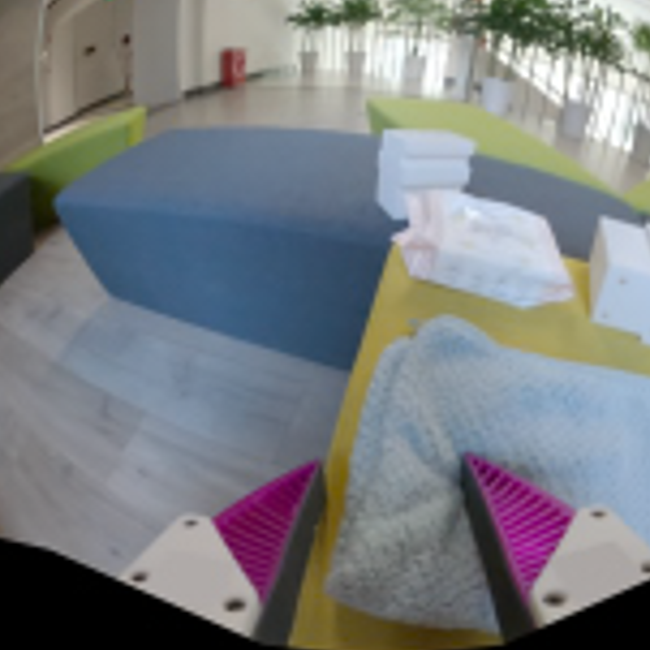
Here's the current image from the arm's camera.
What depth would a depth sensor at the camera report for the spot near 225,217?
0.534 metres
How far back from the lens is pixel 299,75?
4.977 metres
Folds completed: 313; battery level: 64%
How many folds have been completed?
313 folds have been completed.
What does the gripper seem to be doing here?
It seems to be handling or folding a cloth.
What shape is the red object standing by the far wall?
It is a boxy, upright rectangular shape.
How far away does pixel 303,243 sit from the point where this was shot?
0.516 metres
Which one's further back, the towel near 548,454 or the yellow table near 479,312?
The yellow table
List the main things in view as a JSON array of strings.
["light blue towel", "yellow surface", "white plastic package", "white boxy objects", "blue bench", "green benches", "potted plants", "red box", "gripper fingers"]
